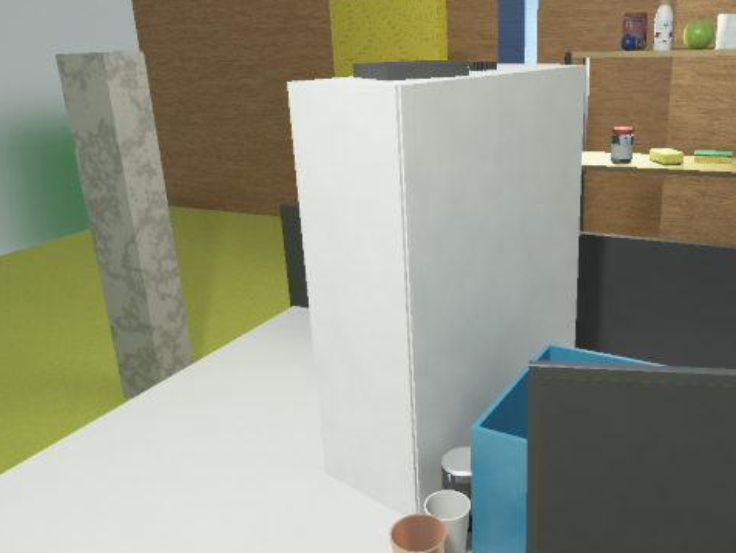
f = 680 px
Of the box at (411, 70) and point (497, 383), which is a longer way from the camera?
Point (497, 383)

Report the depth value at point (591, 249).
About 149 cm

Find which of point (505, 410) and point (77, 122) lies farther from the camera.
Point (77, 122)

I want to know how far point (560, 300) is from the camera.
About 129 cm

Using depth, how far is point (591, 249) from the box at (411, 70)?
About 73 cm

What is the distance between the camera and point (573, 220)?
About 126 cm

